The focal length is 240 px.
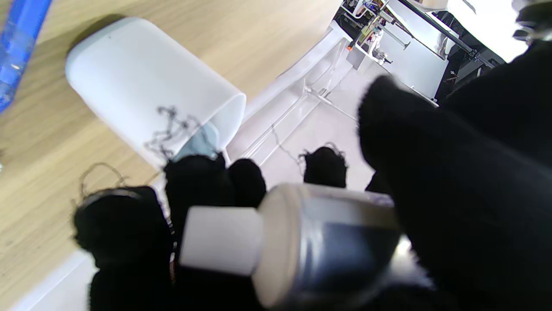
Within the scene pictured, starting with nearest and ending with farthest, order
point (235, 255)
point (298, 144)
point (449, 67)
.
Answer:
point (235, 255), point (298, 144), point (449, 67)

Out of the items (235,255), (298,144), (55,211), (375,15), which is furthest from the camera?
(375,15)

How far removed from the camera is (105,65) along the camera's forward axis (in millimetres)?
165

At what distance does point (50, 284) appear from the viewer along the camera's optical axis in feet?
1.24

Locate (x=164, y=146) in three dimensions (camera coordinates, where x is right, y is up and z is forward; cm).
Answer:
(-7.2, 0.9, 16.3)

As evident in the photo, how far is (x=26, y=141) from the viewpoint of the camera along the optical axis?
18.7 cm

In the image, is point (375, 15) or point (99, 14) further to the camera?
point (375, 15)

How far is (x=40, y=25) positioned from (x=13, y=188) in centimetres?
15.5

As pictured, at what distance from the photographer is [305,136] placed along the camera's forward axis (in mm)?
683

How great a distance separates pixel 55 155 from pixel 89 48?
0.12 metres

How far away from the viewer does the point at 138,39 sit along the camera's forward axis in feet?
0.56

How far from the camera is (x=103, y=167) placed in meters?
0.30

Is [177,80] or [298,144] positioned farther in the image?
[298,144]

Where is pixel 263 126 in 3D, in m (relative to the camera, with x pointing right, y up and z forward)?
(-0.014, 0.084, 0.620)

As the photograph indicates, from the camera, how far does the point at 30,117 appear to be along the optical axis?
176 mm

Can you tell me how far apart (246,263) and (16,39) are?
0.19 m

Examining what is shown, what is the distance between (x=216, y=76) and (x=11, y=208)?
237 millimetres

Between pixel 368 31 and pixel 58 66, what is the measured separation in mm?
3107

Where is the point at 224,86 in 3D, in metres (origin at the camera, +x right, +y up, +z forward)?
(-0.033, 0.054, 0.174)

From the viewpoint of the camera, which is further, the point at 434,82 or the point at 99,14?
the point at 434,82

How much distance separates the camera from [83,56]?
0.538 ft

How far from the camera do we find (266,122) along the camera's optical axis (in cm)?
63.3

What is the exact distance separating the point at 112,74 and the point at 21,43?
0.05m
